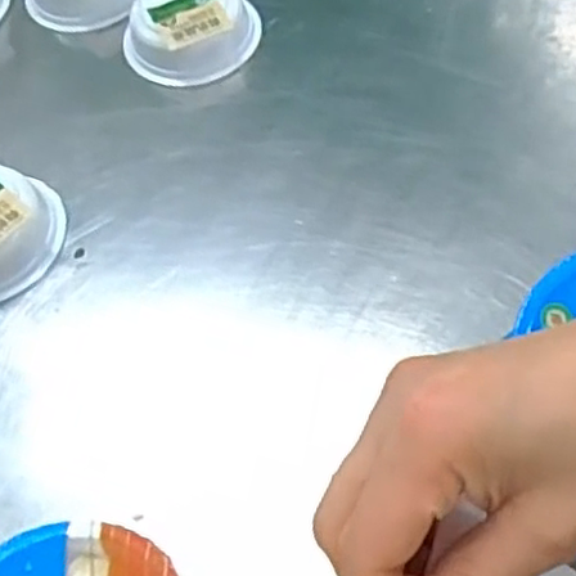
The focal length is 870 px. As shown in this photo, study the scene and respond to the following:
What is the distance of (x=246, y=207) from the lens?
2.076 ft

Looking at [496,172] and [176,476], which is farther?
[496,172]

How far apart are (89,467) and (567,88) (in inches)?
17.26

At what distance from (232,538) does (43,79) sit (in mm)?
432

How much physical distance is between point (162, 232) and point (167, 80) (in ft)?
0.468

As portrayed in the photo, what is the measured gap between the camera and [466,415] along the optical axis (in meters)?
0.237

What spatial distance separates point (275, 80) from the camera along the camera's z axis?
68.0 centimetres

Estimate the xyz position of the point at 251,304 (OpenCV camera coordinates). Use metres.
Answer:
(-0.025, 0.011, 0.591)

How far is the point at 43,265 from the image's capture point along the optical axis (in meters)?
0.619

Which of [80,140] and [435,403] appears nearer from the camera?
[435,403]

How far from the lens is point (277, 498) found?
1.749 ft

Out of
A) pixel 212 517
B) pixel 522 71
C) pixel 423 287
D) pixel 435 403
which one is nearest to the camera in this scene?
pixel 435 403

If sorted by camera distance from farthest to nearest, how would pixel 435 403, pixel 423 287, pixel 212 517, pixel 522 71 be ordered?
pixel 522 71, pixel 423 287, pixel 212 517, pixel 435 403

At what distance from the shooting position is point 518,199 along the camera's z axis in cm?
60.5

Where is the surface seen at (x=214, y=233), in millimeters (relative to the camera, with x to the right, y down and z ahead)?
(-53, -39, 624)

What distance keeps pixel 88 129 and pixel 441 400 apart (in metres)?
0.525

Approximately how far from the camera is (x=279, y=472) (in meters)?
0.541

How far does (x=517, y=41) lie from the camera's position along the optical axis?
67.5 cm

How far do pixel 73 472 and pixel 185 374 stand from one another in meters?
0.091

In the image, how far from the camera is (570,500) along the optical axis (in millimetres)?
237

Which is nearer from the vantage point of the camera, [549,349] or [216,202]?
[549,349]

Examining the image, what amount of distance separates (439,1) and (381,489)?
0.548m

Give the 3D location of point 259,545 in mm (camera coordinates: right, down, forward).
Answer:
(-17, 150, 518)
